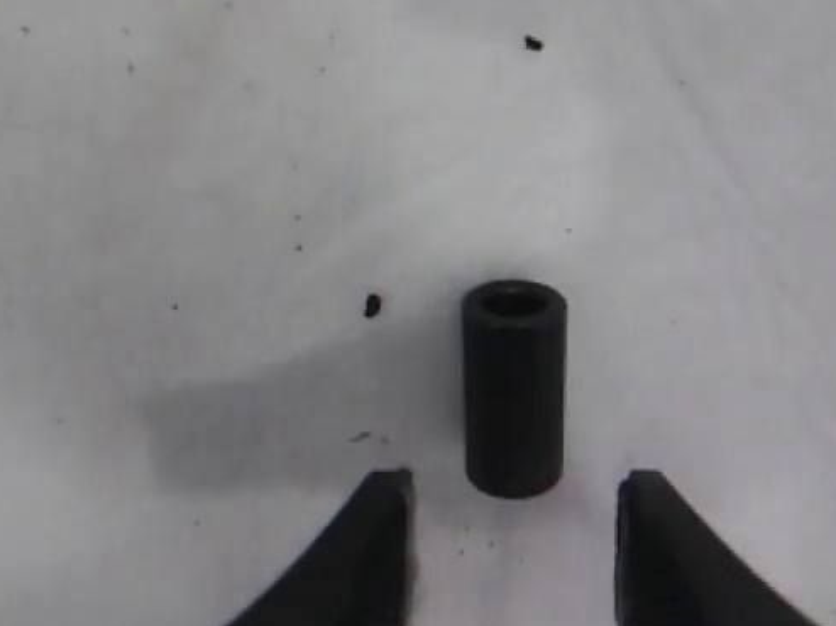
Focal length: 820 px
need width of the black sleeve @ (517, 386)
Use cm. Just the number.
1.8
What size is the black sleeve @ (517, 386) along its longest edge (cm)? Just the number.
4.1
